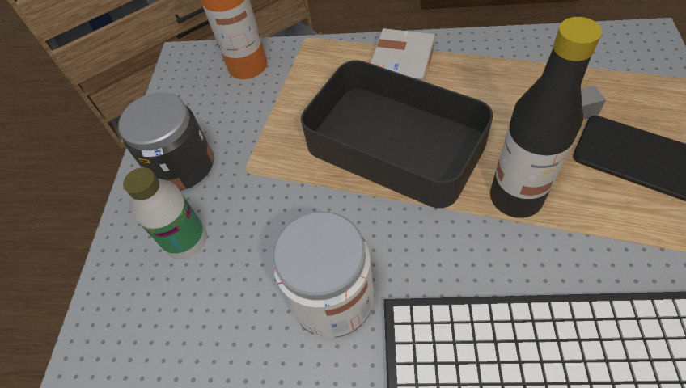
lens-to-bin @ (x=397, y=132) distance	0.619 m.
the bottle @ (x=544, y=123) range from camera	0.418 m.
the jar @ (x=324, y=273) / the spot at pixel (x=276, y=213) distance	0.190 m.
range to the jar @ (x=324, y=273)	0.400 m.
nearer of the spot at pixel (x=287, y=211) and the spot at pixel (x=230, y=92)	The spot at pixel (x=287, y=211).
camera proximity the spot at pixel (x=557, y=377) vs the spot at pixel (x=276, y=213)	The spot at pixel (x=557, y=377).
